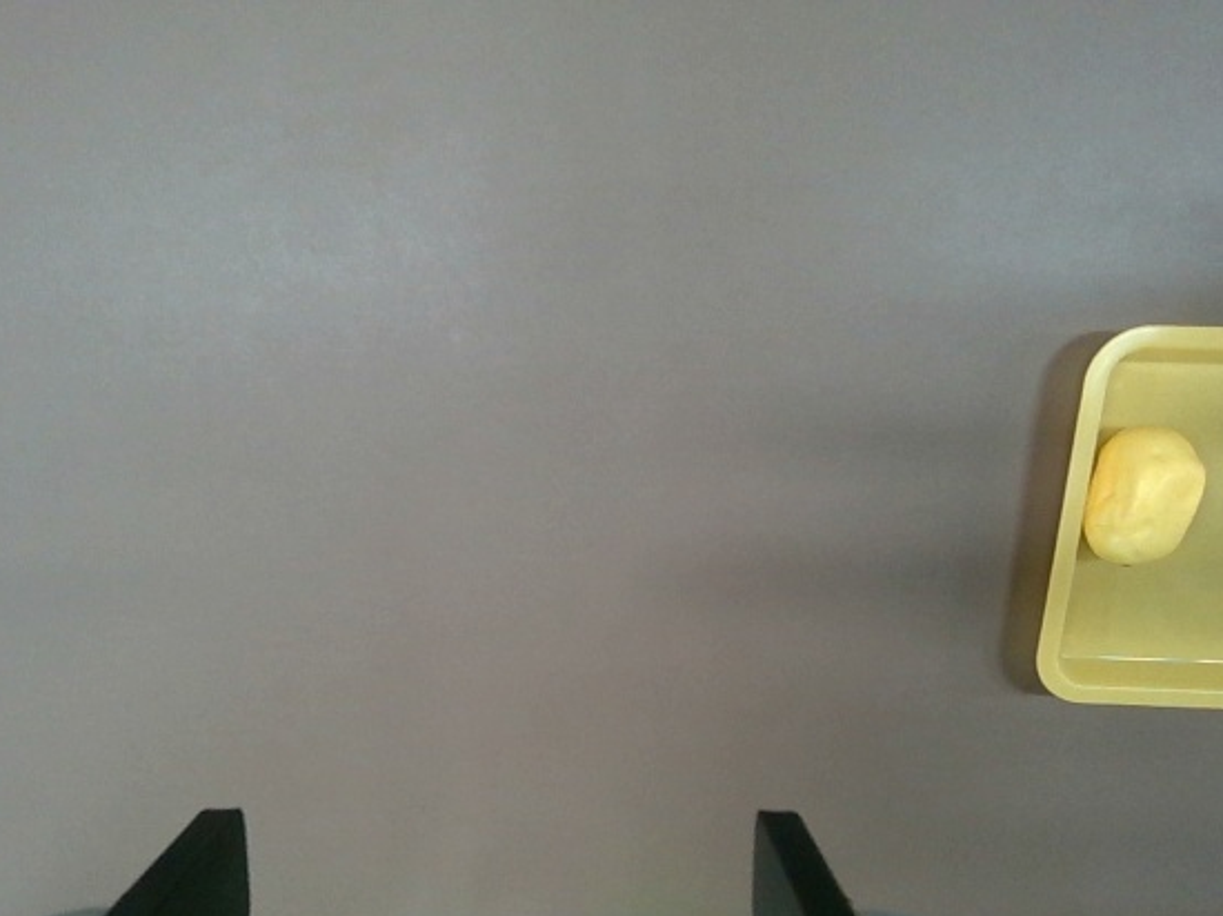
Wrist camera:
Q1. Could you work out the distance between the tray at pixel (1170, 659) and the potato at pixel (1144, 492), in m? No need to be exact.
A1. 0.15 meters

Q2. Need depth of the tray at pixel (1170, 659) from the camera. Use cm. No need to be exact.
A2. 61 centimeters

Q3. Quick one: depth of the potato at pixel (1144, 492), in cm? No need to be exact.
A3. 55 centimeters

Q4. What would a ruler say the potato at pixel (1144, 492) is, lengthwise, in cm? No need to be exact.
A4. 9 centimeters

